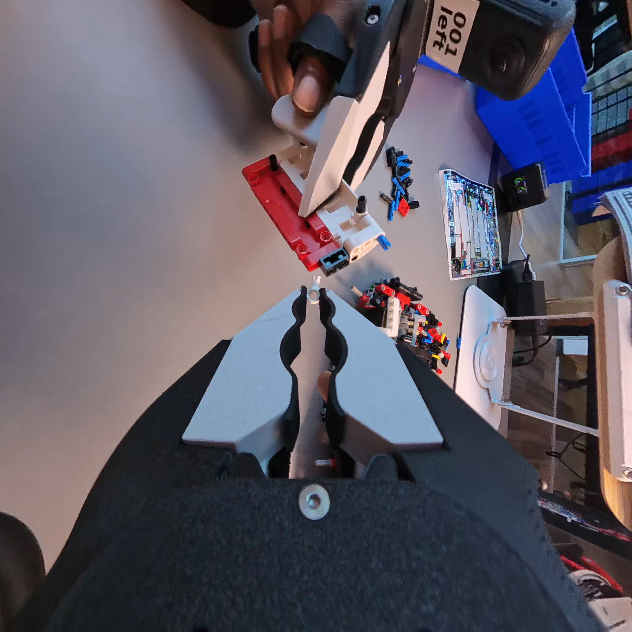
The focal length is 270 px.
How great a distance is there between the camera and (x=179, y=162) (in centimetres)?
18.6

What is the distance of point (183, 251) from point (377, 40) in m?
0.16

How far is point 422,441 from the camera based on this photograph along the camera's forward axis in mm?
64

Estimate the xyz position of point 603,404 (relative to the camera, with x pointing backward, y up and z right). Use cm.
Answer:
(-29.8, -9.9, 32.3)

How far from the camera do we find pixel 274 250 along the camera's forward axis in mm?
227

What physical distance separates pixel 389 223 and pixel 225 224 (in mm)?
199

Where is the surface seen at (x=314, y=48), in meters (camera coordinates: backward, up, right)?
(-0.143, 0.144, -0.001)

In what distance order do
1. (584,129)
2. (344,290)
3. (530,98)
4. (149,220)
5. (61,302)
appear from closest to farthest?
(61,302) < (149,220) < (344,290) < (530,98) < (584,129)

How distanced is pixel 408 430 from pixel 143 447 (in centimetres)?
6.4

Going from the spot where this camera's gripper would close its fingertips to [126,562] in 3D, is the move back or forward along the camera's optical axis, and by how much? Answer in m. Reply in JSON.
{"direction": "back", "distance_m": 0.110}

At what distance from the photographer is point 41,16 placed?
14.7 cm

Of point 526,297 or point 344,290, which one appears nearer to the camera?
point 344,290

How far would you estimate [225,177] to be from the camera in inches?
8.06

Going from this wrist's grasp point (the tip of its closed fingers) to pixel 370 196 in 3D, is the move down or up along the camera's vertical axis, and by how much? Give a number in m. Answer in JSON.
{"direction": "up", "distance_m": 0.122}

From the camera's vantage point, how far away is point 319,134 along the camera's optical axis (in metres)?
0.16

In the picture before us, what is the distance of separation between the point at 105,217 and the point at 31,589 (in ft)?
0.64

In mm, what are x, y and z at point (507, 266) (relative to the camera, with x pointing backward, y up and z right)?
(-509, 96, 367)

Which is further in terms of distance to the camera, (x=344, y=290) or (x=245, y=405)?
(x=344, y=290)

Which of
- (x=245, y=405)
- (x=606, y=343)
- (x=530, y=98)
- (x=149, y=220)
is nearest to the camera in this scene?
(x=245, y=405)

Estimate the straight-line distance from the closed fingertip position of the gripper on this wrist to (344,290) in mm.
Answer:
124

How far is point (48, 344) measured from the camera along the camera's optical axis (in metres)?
0.14

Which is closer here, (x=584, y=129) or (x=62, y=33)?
(x=62, y=33)

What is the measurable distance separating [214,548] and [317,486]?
0.02 metres

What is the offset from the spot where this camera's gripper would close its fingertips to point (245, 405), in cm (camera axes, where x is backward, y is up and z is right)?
(8.0, -3.9, -1.9)

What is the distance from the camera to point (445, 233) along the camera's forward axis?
394 millimetres

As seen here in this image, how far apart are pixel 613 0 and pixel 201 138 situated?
3677 millimetres

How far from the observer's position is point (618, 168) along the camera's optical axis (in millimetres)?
3433
